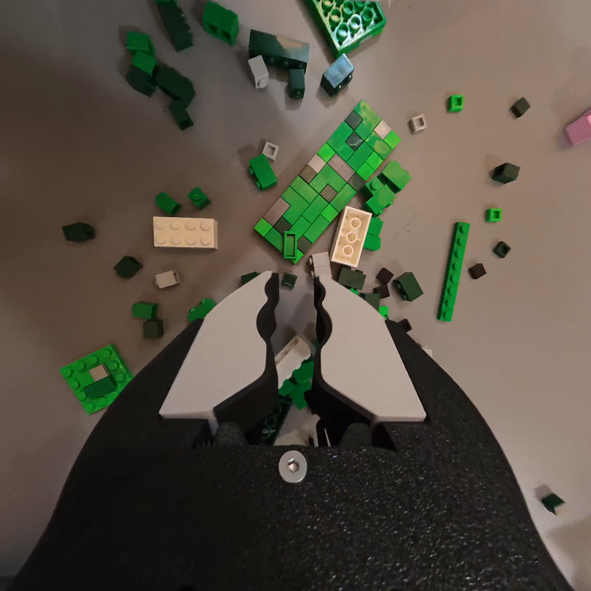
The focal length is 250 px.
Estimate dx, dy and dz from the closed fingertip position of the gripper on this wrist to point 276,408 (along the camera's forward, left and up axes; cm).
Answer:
(1.3, 1.2, -8.1)

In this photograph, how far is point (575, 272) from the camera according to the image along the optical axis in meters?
0.171

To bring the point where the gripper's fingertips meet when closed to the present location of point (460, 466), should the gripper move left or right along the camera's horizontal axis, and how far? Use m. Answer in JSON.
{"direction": "right", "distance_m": 0.035}

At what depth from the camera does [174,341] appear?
0.083m

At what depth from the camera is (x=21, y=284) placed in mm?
141

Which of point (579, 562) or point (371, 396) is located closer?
point (371, 396)

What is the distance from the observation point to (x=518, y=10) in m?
0.149

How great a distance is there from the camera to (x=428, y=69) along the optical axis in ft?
0.488

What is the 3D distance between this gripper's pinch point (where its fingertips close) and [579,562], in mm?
321

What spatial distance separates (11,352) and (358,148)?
0.234 metres

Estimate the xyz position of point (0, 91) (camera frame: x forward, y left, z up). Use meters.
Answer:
(0.130, 0.154, 0.107)

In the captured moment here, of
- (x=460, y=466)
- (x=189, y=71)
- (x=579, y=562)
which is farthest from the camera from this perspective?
(x=579, y=562)

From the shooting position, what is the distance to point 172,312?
0.493 ft

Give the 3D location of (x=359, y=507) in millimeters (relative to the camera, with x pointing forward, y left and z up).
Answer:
(44, -11, -38)

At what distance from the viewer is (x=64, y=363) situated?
0.484ft

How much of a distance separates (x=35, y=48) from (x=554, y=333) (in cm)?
35.7

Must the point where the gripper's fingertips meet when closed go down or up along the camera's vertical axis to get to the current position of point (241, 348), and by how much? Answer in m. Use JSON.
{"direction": "down", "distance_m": 0.027}

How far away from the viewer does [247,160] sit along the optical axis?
0.145 meters

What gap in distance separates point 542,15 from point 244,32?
0.181 meters

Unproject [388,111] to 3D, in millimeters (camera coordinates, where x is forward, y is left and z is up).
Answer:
(149, -56, 111)

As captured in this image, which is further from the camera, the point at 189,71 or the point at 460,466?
the point at 189,71

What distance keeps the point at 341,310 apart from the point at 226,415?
5.6 cm

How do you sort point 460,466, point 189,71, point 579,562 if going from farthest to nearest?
point 579,562 > point 189,71 > point 460,466

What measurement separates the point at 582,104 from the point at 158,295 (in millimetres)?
293

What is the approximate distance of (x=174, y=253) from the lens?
147mm

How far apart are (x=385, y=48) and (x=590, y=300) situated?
0.710ft
